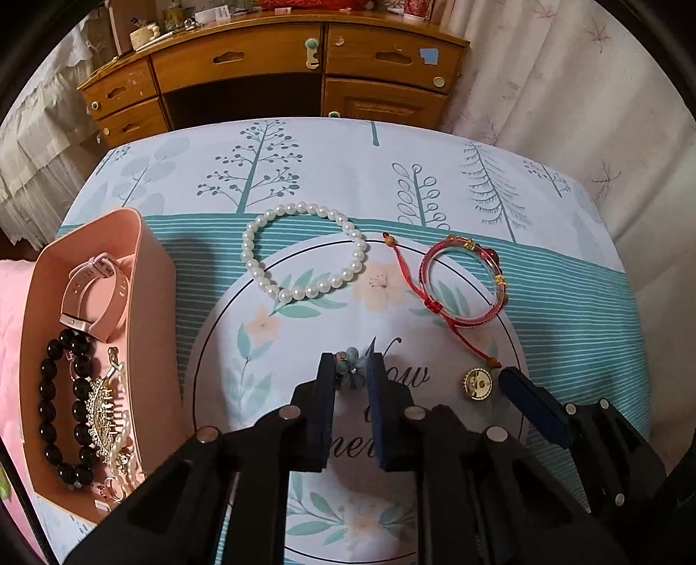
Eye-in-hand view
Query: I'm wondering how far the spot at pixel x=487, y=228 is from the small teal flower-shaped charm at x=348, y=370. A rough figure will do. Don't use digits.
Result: Fifteen centimetres
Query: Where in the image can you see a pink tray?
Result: x=152, y=261
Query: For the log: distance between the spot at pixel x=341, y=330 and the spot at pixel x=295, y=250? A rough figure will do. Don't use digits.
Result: Six centimetres
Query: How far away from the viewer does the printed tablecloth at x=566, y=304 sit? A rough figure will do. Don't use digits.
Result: Sixteen centimetres
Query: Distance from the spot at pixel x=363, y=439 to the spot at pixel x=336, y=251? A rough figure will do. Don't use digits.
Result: Eleven centimetres
